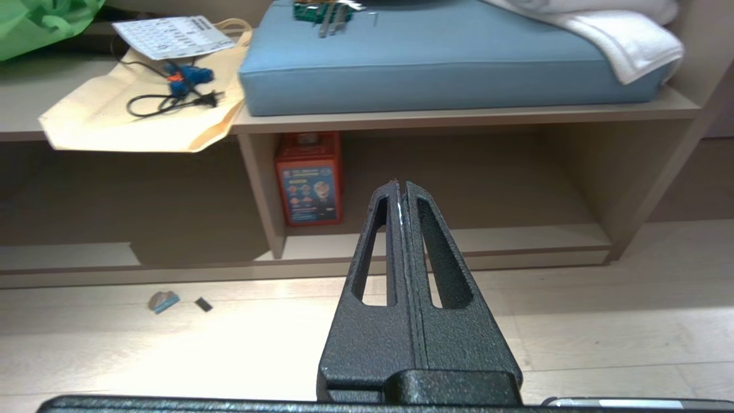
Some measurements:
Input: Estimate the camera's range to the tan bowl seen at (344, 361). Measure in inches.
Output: Not in view.
Input: Do you see a cream tote bag anywhere?
Output: Yes.
Input: What is the true 3D distance from the blue cushion seen at (436, 62) to the surface at (394, 64)? Measure in inches.
Output: 2.6
Input: Let me know the depth of the printed sheet. Measure in inches.
Output: 32.3
Input: Tell me the distance from the viewpoint to the surface at (277, 274). Measure in inches.
Output: 35.0
Input: Tell me the distance from the viewpoint to the surface at (715, 196). Measure in inches.
Output: 43.1
